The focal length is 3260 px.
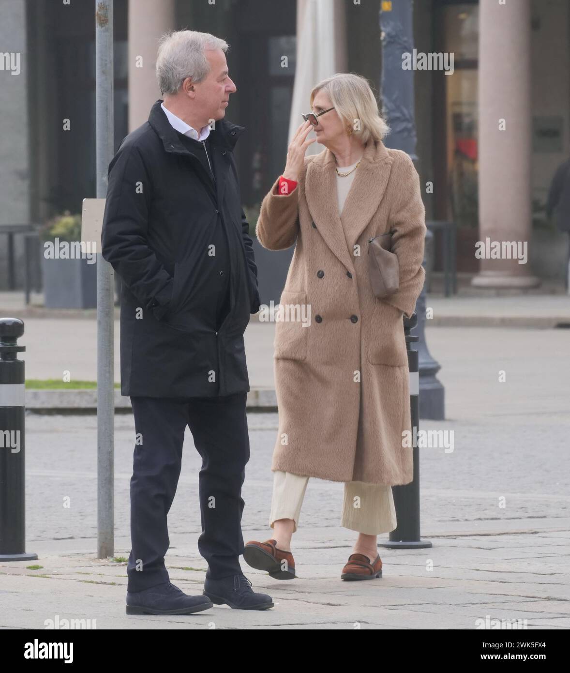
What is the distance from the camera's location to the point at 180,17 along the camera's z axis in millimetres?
58750

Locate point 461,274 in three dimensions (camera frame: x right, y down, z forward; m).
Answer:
(2.84, -0.99, 52.59)

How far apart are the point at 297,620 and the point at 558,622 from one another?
85 cm

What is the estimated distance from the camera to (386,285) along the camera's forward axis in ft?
39.6

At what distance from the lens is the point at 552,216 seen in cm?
5159

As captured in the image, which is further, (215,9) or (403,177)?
(215,9)

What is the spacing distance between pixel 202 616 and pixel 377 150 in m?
2.48

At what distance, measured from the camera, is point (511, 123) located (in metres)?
45.7

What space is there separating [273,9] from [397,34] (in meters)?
33.6

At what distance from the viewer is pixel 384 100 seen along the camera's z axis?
2469 centimetres

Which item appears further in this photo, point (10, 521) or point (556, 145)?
point (556, 145)

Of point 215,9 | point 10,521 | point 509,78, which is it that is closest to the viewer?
point 10,521

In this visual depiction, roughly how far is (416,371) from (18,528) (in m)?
1.85

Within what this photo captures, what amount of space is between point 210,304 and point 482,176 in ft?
117

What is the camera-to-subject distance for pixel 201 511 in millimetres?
11398

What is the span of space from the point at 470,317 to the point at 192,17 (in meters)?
20.1

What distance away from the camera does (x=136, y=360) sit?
1091 centimetres

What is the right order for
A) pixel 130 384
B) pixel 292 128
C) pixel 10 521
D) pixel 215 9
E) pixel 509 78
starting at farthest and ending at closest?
pixel 215 9
pixel 509 78
pixel 292 128
pixel 10 521
pixel 130 384

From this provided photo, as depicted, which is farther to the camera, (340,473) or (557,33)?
(557,33)

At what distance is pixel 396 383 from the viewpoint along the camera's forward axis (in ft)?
41.0

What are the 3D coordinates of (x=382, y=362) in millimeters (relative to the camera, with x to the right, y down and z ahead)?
(369, 100, 12398)

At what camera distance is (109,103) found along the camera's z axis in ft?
44.8

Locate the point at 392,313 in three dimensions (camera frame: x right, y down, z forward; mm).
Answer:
(409, -87, 12391)
